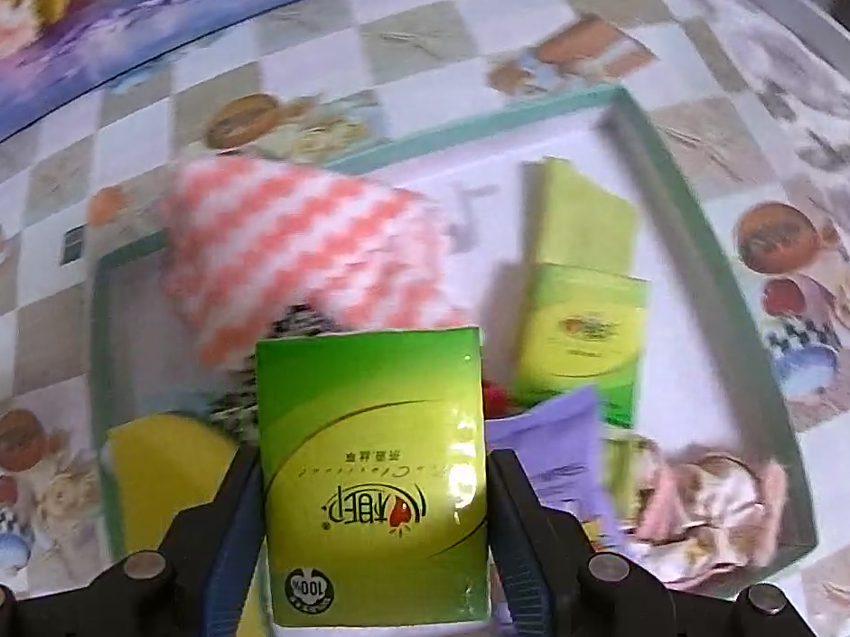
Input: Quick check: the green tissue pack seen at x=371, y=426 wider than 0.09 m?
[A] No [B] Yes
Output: [A] No
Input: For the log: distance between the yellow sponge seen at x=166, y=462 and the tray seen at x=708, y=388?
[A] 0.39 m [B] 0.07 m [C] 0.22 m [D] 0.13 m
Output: [C] 0.22 m
